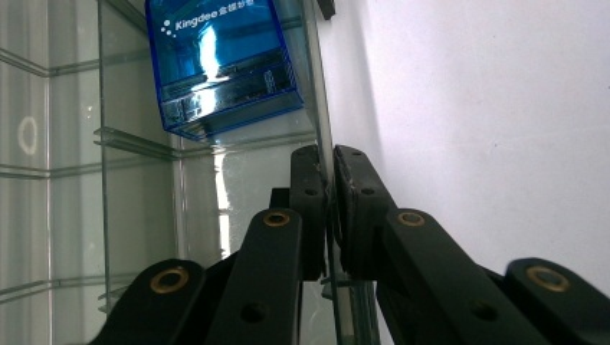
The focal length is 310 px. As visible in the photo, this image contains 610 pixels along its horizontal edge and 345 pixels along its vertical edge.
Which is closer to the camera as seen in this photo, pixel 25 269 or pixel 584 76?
pixel 584 76

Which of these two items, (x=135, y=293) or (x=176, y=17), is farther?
(x=176, y=17)

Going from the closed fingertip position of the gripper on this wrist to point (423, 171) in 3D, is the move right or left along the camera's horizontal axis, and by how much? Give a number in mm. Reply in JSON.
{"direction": "right", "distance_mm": 34}

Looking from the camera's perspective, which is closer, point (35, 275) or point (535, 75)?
point (535, 75)

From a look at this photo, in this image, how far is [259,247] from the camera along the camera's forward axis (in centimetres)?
6.2

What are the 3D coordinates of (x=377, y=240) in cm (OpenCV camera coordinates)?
(1.8, 1.7, 7.5)

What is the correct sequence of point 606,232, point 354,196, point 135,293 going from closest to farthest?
1. point 135,293
2. point 354,196
3. point 606,232

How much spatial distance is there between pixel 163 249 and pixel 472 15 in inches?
5.64

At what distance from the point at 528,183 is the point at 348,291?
0.08m

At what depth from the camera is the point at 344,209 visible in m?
0.08

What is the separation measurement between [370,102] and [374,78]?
1.0 cm

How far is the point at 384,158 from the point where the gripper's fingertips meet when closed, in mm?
24

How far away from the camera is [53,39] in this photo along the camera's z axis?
0.484 feet

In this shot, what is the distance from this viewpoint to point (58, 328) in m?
0.13

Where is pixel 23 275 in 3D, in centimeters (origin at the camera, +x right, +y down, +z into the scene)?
(-11.8, 4.4, 13.1)

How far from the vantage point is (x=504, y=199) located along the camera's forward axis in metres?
0.11

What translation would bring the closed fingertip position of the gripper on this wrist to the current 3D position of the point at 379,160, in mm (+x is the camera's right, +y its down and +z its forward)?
(18, -11, 6)

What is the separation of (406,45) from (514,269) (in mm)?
93

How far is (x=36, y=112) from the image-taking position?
142 millimetres

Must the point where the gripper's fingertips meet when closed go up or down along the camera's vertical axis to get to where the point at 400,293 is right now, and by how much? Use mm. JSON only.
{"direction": "down", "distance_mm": 19}

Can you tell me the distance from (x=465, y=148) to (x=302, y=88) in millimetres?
64

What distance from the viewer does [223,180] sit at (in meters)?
0.13

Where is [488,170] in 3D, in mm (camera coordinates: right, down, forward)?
(67, -1, 112)

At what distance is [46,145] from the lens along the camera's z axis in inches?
5.56

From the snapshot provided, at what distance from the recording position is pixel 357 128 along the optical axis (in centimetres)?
12.1

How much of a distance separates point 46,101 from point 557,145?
0.21 meters

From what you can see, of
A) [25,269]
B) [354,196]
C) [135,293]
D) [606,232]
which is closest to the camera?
[135,293]
